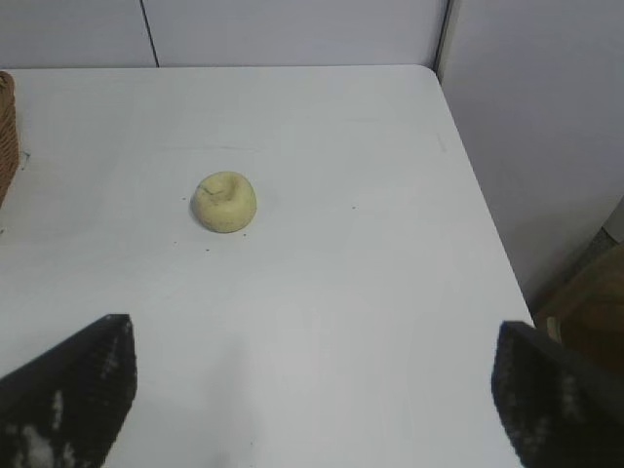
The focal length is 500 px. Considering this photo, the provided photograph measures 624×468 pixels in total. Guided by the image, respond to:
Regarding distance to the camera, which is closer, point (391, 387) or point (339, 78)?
point (391, 387)

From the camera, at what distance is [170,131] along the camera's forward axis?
601 millimetres

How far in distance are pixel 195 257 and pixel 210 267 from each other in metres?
0.02

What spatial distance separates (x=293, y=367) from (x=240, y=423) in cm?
5.6

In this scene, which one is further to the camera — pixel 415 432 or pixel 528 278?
pixel 528 278

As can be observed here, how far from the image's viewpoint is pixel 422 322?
413 millimetres

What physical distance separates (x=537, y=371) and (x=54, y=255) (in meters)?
0.46

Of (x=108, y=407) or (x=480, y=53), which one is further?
(x=480, y=53)

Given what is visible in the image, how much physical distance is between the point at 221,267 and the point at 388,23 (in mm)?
418

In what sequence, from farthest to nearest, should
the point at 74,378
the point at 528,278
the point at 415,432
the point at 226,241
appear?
the point at 528,278 → the point at 226,241 → the point at 415,432 → the point at 74,378

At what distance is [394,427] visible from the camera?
35.2 cm

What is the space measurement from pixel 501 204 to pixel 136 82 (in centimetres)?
60.9

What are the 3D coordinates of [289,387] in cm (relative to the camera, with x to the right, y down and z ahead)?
(-1.9, 12.2, 37.3)

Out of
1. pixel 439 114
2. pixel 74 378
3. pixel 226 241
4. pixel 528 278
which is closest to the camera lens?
pixel 74 378

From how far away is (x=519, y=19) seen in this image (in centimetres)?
62.8

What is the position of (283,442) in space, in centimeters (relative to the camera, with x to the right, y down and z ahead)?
(-2.2, 15.0, 34.6)

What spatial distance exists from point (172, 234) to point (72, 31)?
1.227ft

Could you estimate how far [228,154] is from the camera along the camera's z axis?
0.57m

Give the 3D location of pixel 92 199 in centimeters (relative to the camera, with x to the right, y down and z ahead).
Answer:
(-22.9, -2.4, 51.8)

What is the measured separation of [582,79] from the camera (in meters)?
0.69

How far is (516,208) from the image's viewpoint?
2.835ft

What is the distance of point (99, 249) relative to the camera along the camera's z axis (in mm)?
469

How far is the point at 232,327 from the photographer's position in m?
0.41
